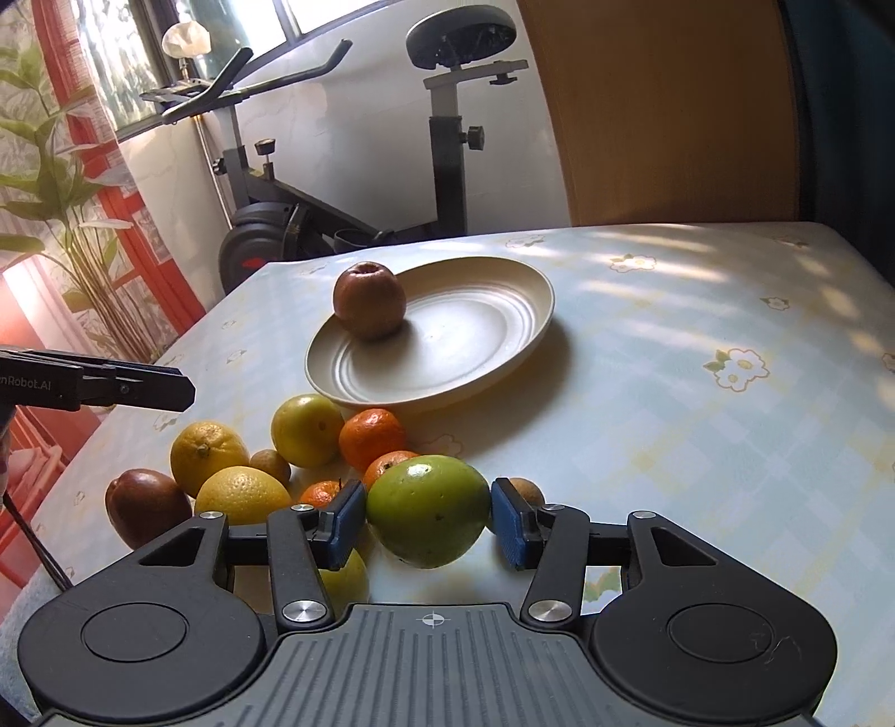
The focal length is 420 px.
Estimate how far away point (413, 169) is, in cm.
106.5
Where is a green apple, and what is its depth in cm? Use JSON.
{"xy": [427, 509], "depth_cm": 12.7}
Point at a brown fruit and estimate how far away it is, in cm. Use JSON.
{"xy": [146, 506], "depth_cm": 21.6}
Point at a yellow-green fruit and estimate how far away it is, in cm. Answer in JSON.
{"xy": [306, 429], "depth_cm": 24.0}
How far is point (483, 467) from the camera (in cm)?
22.4
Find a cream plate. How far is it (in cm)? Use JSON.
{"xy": [475, 341], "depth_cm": 30.7}
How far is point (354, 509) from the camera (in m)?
0.119
